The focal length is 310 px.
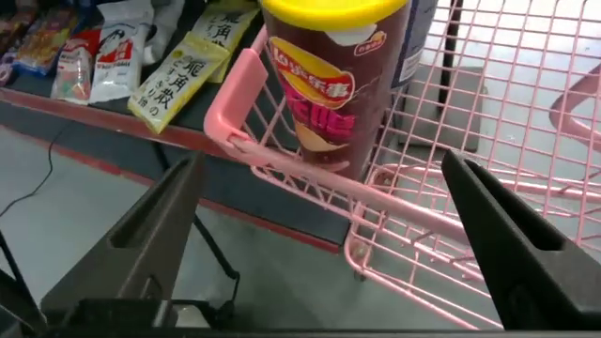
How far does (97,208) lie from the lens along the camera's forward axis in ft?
3.789

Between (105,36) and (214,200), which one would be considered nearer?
(105,36)

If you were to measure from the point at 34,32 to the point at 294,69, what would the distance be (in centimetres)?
96.2

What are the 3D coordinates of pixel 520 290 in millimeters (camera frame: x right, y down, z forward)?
(55, 30, 76)

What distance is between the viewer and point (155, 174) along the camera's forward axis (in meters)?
1.050

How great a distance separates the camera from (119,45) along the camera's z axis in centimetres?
61.4

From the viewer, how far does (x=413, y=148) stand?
976 millimetres

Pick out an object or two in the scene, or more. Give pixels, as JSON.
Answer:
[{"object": "yellow lid", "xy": [333, 11]}]

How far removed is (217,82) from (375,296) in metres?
0.635

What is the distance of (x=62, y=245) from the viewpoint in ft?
3.764

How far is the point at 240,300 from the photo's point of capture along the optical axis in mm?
900

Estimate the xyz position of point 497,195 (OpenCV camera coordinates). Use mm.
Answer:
(61, 8, 94)

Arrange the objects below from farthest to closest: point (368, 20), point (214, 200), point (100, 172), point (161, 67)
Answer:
point (100, 172)
point (214, 200)
point (161, 67)
point (368, 20)

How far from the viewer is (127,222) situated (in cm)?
8.0

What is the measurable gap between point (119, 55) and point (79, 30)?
0.243 m

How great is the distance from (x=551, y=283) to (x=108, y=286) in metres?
0.093

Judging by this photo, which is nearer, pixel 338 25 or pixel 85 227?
pixel 338 25

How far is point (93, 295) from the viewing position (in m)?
0.062
